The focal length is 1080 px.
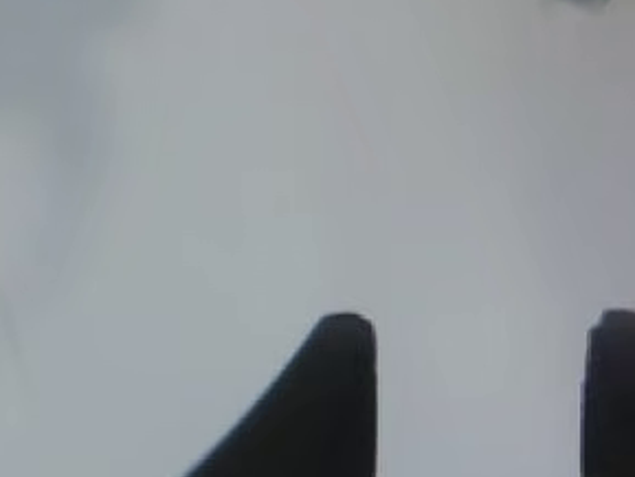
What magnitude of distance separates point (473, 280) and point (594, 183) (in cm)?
4.7

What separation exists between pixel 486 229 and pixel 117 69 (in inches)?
4.50

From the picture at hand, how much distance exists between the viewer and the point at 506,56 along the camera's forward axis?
1.028 ft

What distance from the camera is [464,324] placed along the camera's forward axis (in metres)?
0.321

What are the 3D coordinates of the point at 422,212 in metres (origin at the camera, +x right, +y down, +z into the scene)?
(0.031, -0.007, 0.316)

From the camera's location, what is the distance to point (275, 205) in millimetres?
311

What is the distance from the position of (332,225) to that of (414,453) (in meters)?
0.071

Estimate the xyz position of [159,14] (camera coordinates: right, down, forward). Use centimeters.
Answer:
(-4.4, -6.2, 30.2)

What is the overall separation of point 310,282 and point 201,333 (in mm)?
33

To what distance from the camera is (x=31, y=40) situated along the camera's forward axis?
300mm

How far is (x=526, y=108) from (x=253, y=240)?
0.290 ft

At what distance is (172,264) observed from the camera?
310 mm

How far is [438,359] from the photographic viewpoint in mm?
322

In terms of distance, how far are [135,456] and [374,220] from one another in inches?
3.56

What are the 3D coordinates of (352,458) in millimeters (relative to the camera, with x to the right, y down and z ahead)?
(3, 20, 103)

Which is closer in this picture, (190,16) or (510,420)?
(190,16)

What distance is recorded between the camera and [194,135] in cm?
30.7

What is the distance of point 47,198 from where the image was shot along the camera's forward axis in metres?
0.305

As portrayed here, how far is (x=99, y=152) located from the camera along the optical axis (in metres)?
0.305
